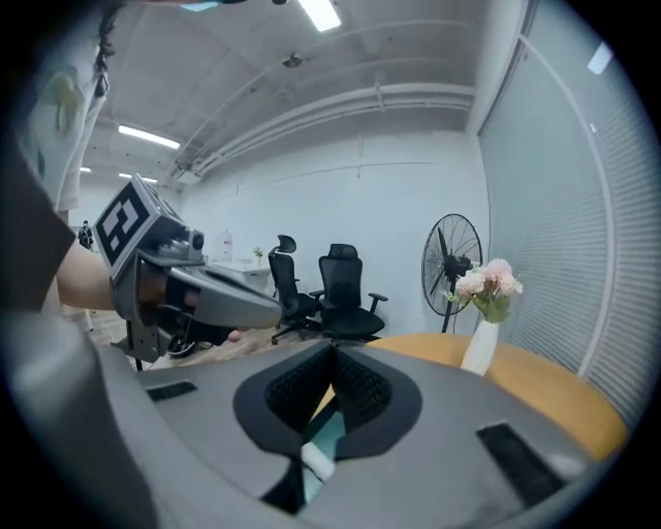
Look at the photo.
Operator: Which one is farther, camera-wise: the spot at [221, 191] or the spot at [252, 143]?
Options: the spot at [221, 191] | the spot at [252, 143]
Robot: the spot at [221, 191]
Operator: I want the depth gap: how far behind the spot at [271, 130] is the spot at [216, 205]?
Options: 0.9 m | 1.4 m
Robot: 1.4 m
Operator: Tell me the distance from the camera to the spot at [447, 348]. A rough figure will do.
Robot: 0.5 m.
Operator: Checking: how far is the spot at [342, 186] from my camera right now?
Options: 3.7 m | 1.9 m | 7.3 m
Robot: 1.9 m
